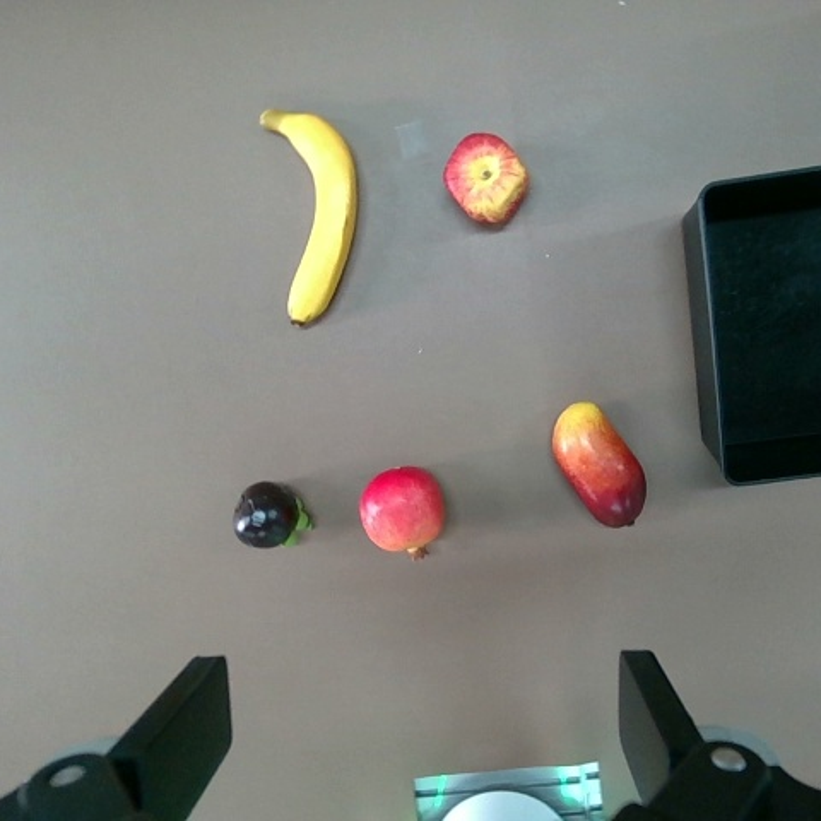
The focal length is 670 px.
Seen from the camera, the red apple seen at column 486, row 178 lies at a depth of 545 mm.
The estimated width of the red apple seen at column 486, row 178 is 73 mm.
